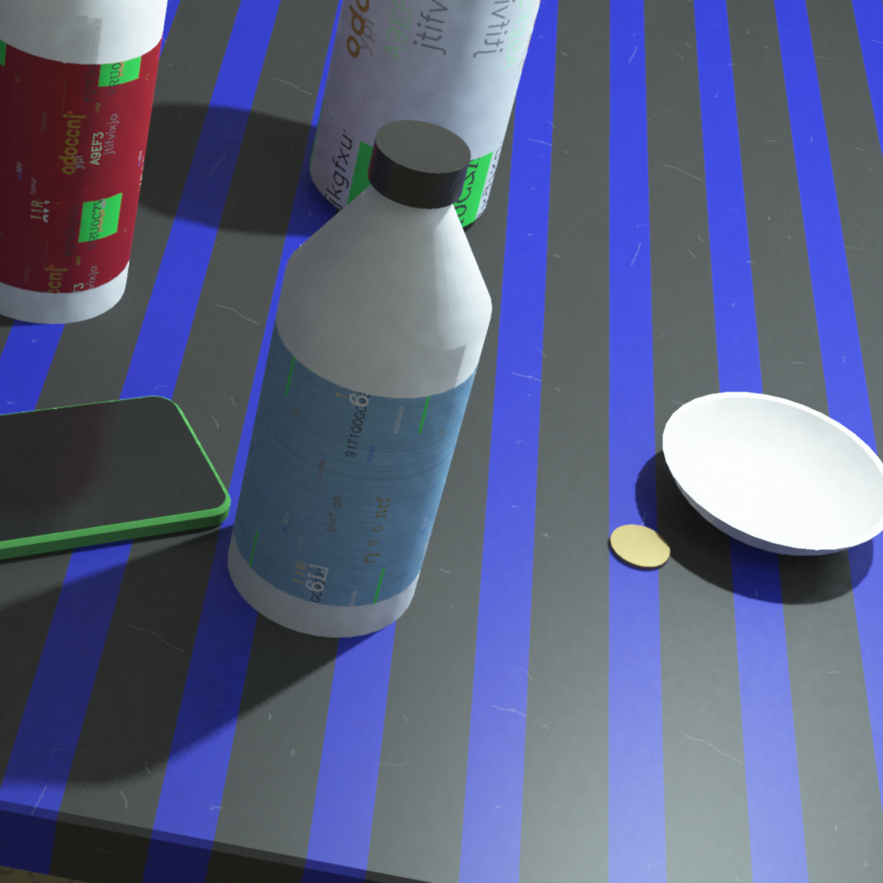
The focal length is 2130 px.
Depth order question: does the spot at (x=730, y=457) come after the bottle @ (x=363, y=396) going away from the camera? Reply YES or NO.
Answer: YES.
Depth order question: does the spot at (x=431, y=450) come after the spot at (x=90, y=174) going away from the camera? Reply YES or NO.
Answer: NO.
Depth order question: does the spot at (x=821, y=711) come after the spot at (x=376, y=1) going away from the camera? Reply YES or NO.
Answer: NO.
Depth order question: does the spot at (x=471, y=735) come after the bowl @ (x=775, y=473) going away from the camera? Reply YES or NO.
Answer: NO.
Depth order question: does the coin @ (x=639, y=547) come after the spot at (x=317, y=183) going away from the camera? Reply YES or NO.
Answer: NO.
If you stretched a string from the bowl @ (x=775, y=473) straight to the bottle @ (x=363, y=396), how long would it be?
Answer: 24.7 cm.
